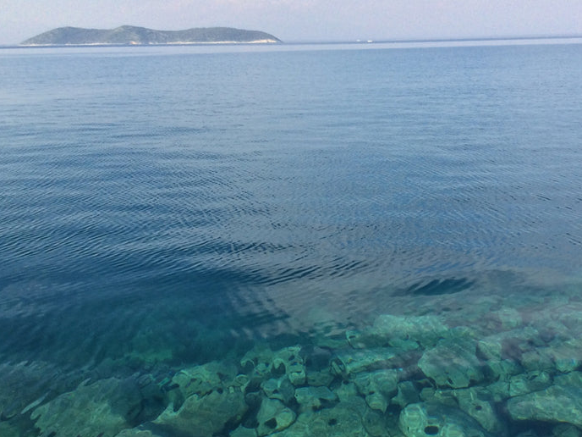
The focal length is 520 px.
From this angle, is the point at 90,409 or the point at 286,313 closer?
the point at 90,409

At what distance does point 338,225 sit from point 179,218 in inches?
287

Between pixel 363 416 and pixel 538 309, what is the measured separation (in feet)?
24.9

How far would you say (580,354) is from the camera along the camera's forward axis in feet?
45.9

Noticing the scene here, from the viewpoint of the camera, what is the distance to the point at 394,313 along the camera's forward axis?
1656cm

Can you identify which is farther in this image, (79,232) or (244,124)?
(244,124)

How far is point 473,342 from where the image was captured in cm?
1486

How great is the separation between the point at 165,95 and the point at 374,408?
210ft

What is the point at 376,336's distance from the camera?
1554 centimetres

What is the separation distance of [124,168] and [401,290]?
21.0m

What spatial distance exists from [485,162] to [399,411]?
23074 millimetres

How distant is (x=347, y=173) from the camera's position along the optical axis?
30.6 metres

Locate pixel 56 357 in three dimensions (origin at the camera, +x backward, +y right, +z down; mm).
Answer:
(-15108, -6533, 3922)

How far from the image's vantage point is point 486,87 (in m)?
71.7

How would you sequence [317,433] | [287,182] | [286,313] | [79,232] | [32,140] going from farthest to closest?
[32,140] > [287,182] > [79,232] > [286,313] > [317,433]

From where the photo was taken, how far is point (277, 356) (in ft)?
49.2

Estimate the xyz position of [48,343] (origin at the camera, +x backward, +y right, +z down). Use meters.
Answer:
(-15.67, -6.98, 3.64)

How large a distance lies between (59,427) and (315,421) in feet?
19.6

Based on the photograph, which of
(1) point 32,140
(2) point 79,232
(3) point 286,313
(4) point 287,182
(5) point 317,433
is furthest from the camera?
(1) point 32,140

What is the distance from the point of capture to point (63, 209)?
25625 mm

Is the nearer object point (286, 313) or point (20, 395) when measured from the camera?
point (20, 395)

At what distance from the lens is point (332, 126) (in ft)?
148

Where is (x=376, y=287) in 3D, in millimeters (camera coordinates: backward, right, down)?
(-18101, 3026, 2447)
